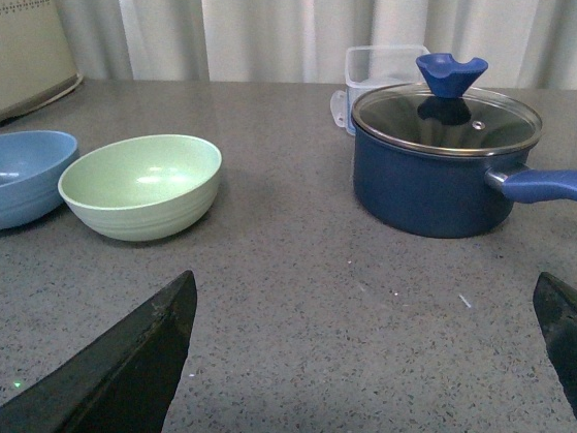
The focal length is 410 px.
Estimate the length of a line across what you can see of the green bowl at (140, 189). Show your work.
Physical size ≈ 12.9 cm
Edges: (58, 187), (218, 187)
Apparent size = 218 − 58 = 160 px
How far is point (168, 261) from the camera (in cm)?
34.0
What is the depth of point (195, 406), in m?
0.234
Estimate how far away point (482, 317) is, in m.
0.290
